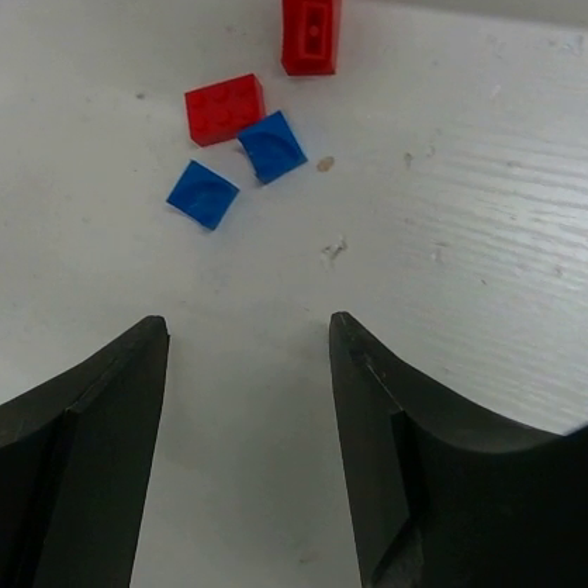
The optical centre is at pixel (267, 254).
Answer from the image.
Query: Give the 3D coordinates of the blue tile relative to the camera origin, in centimeters, with the axis convention x right, y down, z forward.
Result: (-2.0, -1.9, 17.3)
